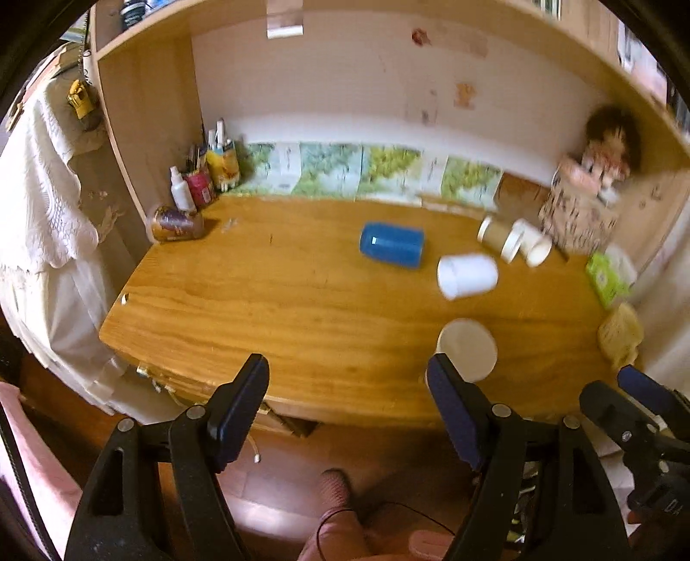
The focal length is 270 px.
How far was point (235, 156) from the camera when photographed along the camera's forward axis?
56.4cm

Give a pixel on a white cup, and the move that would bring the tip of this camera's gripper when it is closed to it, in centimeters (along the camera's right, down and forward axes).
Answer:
[468,275], offset (18.9, -5.5, 24.4)

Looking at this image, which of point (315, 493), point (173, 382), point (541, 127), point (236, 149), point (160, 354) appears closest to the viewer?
point (160, 354)

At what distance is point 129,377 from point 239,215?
1.753ft

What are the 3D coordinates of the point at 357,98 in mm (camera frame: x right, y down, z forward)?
(27, -420, 477)

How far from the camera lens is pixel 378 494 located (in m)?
0.76

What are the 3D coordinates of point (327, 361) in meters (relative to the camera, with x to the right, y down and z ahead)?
(-0.022, 0.095, 0.336)

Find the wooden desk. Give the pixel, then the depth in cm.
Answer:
(268,302), 39.4 cm

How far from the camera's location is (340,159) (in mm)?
603

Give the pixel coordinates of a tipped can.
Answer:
(176,223)

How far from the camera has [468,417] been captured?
7.1 centimetres

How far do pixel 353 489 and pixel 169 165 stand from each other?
3.754 feet

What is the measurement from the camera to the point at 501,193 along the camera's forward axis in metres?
0.59

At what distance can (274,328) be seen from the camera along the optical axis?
36.5 cm

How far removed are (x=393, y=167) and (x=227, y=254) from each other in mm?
437

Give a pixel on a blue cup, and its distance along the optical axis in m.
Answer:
[391,244], 0.411 m

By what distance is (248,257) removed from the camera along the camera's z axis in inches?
17.88

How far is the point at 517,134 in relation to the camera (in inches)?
17.95

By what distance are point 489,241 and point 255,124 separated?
0.60 m

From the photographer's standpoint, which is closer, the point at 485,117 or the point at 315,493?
the point at 485,117

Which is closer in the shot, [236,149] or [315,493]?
[236,149]
